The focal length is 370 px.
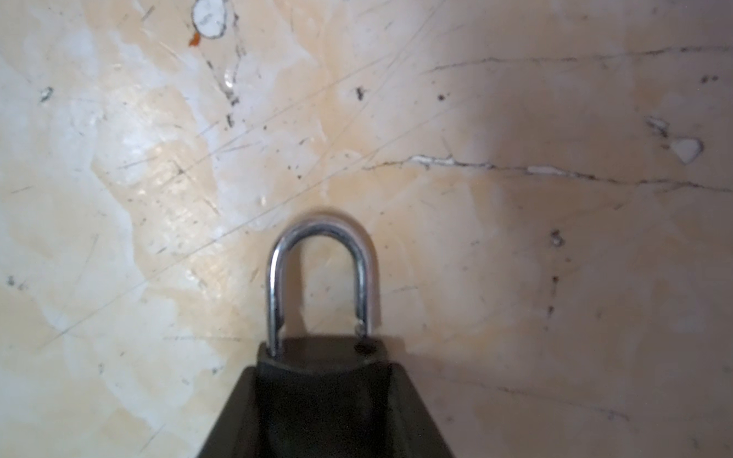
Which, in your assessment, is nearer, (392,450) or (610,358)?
(392,450)

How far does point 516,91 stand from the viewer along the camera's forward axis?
0.091m

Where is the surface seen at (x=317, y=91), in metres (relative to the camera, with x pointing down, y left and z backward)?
(-0.031, 0.012, -0.086)

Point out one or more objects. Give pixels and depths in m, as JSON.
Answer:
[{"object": "chrome shackle", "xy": [275, 288], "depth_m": 0.094}]

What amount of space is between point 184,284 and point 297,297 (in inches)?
1.19

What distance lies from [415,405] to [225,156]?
0.069m

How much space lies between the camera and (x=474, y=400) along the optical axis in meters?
0.108

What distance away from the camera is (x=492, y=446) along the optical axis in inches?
4.40

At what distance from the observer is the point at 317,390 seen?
89 mm

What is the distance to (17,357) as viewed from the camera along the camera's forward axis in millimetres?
94

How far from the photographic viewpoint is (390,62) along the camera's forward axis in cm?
8.6

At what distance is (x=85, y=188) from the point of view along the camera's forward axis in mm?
86

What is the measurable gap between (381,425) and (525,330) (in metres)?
0.043

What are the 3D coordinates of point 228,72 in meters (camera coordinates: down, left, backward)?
(-0.036, 0.034, -0.083)

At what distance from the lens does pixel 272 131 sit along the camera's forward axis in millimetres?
87

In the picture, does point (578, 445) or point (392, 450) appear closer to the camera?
point (392, 450)

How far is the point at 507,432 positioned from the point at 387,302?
0.152ft
